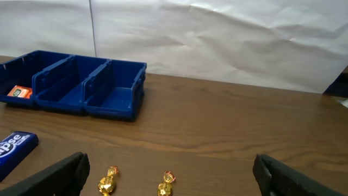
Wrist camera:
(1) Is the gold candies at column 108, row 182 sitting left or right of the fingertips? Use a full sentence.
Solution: Relative to my fingers, the gold candies at column 108, row 182 are on my left.
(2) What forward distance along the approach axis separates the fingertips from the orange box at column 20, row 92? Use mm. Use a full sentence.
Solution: For the fingertips to be even with the orange box at column 20, row 92, the arm must advance 269 mm.
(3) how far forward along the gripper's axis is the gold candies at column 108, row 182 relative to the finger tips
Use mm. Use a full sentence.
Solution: In the pointing direction, the distance still to close between the jaws and the gold candies at column 108, row 182 is 88 mm.
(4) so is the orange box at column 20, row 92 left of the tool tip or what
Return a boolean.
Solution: True
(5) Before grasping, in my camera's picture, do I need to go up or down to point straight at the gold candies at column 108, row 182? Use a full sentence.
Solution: To aim directly at the gold candies at column 108, row 182, the end effector must shift, in its own camera frame, down.
